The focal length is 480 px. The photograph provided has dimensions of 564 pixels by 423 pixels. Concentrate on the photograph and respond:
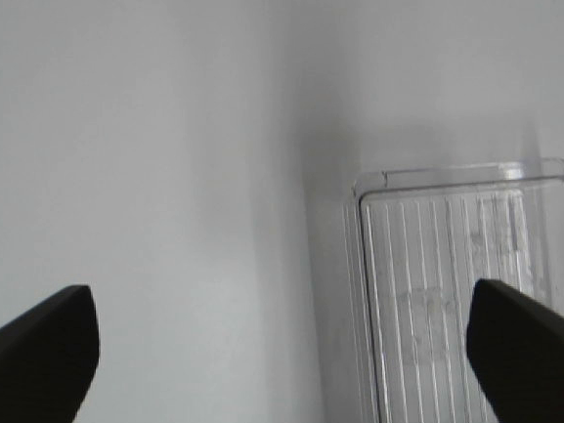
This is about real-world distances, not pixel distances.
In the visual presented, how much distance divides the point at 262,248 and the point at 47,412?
0.794 feet

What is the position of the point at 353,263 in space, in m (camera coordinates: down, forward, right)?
(0.036, 0.341, 0.050)

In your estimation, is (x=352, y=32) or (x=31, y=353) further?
(x=352, y=32)

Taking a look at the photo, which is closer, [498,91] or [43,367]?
[43,367]

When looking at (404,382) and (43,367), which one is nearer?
(43,367)

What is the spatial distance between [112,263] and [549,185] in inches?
12.22

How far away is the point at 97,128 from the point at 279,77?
5.15 inches

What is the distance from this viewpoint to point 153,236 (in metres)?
0.336

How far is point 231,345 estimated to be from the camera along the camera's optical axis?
0.339 metres

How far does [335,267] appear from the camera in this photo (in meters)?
0.340

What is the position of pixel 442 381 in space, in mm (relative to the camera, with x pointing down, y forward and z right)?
(118, 343, 111)

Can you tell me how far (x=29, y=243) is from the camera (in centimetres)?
33.3

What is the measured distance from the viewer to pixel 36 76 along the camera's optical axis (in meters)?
0.331

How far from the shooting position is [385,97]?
339 mm

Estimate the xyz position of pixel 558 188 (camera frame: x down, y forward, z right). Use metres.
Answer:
(-0.017, 0.344, 0.196)

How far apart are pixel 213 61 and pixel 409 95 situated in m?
0.140

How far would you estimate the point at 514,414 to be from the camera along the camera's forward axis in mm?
104

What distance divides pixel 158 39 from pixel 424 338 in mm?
279

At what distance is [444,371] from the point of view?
34.3 cm

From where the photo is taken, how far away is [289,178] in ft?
1.109
